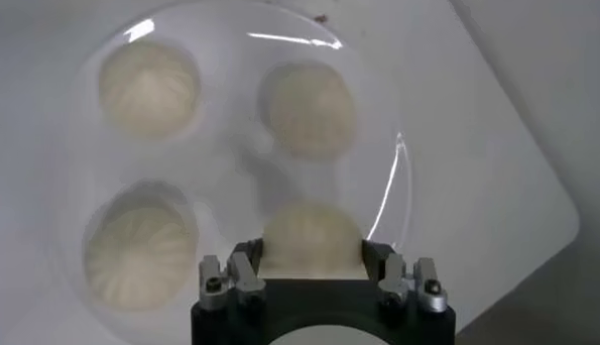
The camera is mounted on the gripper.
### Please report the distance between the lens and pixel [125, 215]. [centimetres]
28.5 centimetres.

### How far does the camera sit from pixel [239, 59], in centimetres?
31.9 centimetres.

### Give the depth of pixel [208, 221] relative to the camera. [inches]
11.8 inches.

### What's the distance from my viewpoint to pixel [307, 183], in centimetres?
32.3 centimetres.

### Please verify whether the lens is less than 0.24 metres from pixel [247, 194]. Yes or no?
No.

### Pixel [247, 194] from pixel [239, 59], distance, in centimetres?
12.9 centimetres.

